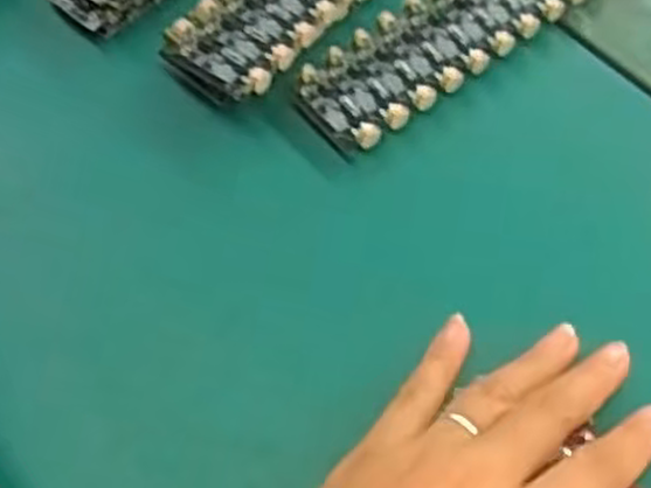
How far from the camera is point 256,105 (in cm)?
40.5

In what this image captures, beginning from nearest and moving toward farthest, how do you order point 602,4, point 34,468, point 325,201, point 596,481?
point 596,481 → point 34,468 → point 325,201 → point 602,4

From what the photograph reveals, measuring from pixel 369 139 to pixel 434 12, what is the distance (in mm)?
77

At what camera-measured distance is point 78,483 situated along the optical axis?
326 mm

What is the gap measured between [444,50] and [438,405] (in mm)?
172

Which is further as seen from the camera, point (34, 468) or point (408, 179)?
point (408, 179)

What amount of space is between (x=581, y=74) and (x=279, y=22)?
137 mm

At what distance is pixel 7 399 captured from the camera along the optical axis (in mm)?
343

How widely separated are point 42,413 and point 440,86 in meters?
0.210

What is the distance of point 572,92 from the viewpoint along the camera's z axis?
40.0 cm

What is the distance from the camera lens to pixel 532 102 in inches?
15.70

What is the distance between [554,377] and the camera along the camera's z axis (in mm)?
315

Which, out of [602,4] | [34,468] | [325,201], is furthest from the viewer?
[602,4]

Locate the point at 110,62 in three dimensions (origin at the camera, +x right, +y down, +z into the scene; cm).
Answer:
(-9.8, -8.3, 42.6)

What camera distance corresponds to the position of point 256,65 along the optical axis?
15.49 inches

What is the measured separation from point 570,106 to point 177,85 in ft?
0.577

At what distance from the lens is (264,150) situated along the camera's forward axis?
39.3 cm

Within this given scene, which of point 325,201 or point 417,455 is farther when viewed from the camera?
point 325,201

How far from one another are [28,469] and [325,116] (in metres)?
0.183

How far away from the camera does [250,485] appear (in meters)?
0.320

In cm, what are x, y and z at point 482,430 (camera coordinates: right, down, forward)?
(5.1, 6.1, 29.6)

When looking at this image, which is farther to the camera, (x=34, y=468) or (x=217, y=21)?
(x=217, y=21)

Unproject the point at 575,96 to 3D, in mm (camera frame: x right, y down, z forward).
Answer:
(111, -66, 398)
